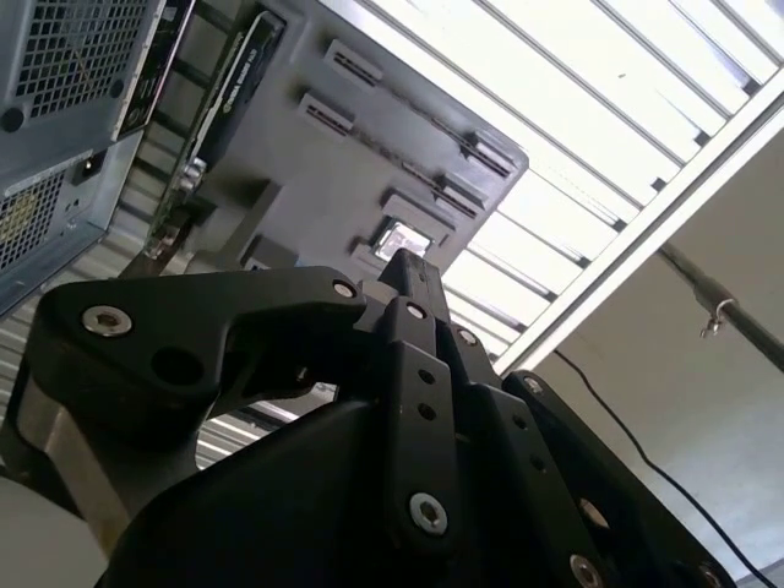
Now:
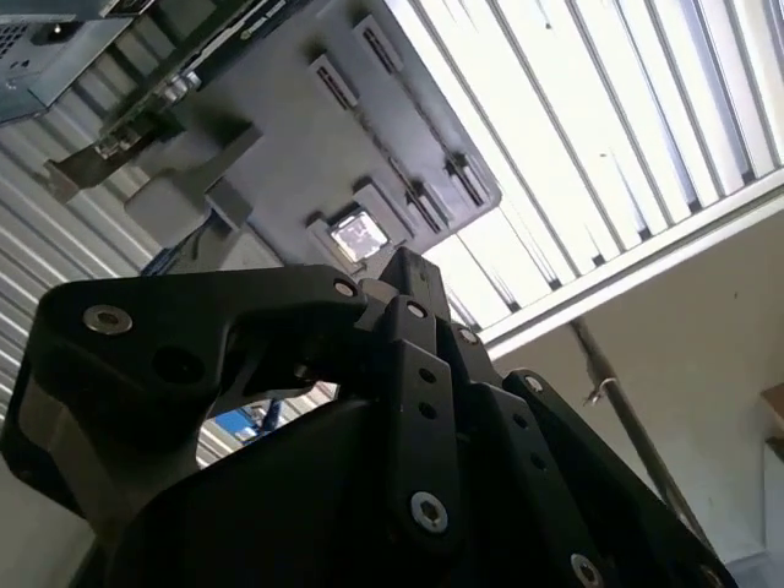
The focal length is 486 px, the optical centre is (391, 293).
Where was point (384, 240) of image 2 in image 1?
[426, 242]
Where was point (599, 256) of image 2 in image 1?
[658, 180]
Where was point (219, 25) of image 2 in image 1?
[204, 107]
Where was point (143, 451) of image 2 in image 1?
on the gripper
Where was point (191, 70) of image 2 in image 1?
[195, 156]
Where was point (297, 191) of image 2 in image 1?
[331, 225]
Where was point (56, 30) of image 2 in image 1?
[88, 165]
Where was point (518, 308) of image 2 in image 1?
[588, 262]
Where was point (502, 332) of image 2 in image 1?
[579, 292]
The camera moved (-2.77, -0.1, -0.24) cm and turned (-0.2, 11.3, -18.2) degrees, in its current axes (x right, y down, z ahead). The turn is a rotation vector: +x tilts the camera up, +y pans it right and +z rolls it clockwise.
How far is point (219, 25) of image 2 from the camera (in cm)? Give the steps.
Same point in image 1: (204, 107)
Lens distortion: small
Corrected for the turn = (204, 107) rotated by (0.2, -11.3, 18.2) degrees = (162, 19)
Parallax in x = 162 - 219 = -57 px
Pixels from centre = 162 - 391 = -229 px
Depth = (focal length × move right - pixels from centre × move ahead) / parallax = (486 × (-2.77) - (-229) × (-0.24)) / (-57) = (-1346.22 - 54.96) / (-57) = -1401.18 / (-57) = 24.6 cm
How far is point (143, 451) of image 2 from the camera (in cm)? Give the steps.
Same point in image 1: it moves with the camera, so can't triangulate
Depth ≈ 6.8 cm
